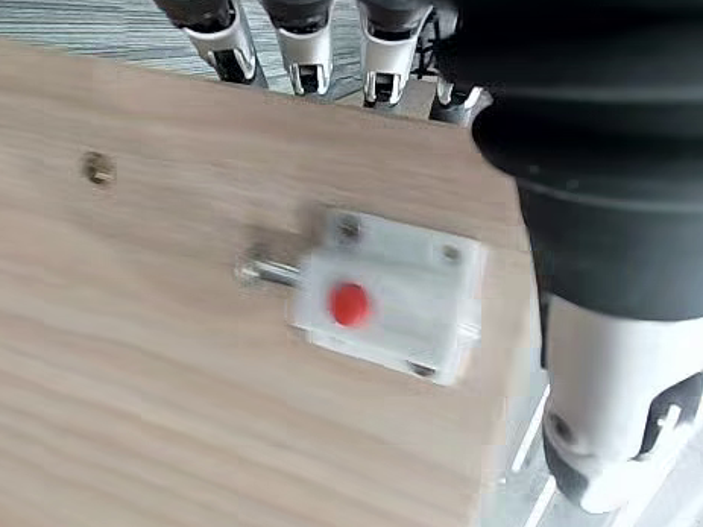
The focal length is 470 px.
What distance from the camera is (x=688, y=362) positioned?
0.233 ft

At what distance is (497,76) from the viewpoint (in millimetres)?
61

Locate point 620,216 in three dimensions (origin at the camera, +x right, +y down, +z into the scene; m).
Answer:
(0.034, -0.006, 0.061)

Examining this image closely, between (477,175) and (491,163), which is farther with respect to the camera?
(477,175)

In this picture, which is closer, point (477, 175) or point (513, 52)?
point (513, 52)

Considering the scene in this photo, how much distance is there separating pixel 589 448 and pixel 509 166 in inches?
2.04

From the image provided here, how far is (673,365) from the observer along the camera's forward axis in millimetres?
71

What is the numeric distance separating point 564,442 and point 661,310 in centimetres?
3.4

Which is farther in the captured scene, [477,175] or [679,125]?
[477,175]

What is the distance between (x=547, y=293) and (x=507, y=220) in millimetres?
42

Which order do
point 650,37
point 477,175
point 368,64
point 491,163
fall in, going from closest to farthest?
1. point 650,37
2. point 491,163
3. point 477,175
4. point 368,64

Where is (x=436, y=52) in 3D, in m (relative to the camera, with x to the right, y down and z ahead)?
(0.013, -0.032, 0.072)

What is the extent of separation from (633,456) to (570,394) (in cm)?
1.4

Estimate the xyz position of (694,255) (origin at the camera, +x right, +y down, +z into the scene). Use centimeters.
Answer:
(4.3, -0.1, 6.1)

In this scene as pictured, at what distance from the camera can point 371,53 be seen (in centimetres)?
15.1

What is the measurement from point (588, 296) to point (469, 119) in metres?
0.09

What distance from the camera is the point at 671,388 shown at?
7.4 centimetres

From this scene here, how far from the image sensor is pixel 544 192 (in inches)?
2.57

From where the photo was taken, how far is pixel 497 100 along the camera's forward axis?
0.222 ft

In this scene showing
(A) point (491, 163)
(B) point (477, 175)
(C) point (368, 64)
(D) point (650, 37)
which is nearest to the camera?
(D) point (650, 37)

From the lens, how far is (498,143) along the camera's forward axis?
67 millimetres

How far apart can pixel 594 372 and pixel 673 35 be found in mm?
50

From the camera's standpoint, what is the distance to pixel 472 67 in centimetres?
6.3
